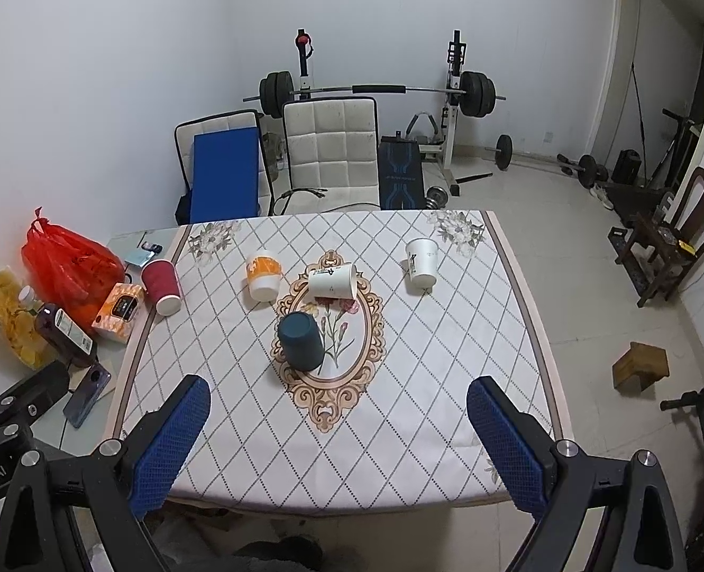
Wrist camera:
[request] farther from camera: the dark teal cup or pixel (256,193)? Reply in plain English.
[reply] Comparing the dark teal cup with pixel (256,193), the object at greater depth is pixel (256,193).
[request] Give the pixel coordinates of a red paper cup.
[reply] (161,287)
